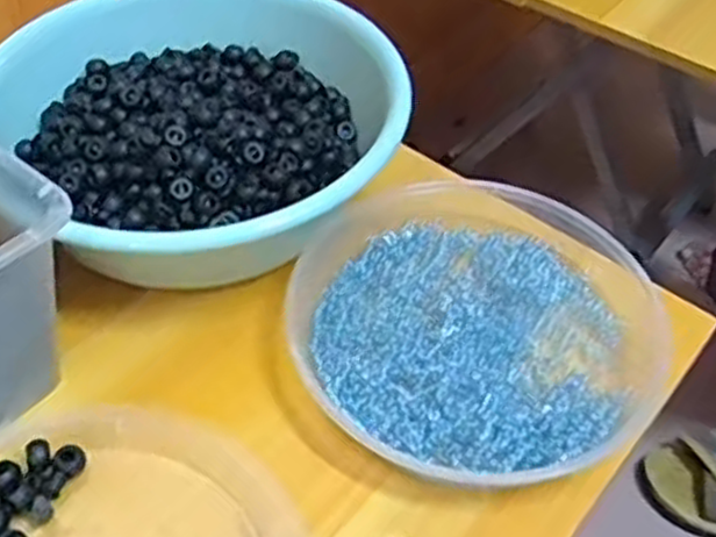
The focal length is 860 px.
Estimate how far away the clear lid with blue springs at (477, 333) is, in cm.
55.3
